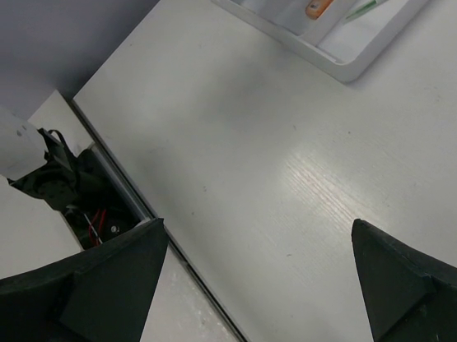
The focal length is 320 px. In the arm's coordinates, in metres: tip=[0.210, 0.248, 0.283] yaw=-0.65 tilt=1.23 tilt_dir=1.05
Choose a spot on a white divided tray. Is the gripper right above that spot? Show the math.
White divided tray: at (339, 48)
Where the gripper would land: (345, 269)
Error right in the image ≈ 0.016 m
Error up in the image ≈ 0.309 m
Image right, in the arm's axes = (cos(yaw), sin(yaw)) = (cos(-0.65), sin(-0.65)) = (0.796, -0.605)
Image up, in the arm's axes = (-sin(yaw), cos(yaw)) = (0.605, 0.796)
Move = error right × image right + error up × image up = 0.016 × (0.796, -0.605) + 0.309 × (0.605, 0.796) = (0.200, 0.236) m
New position = tip + move = (0.210, 0.248) + (0.200, 0.236) = (0.410, 0.484) m
Length of the move = √(0.200² + 0.236²) = 0.309 m
Lined up (within 0.02 m)? 0.309 ≥ 0.02, so no
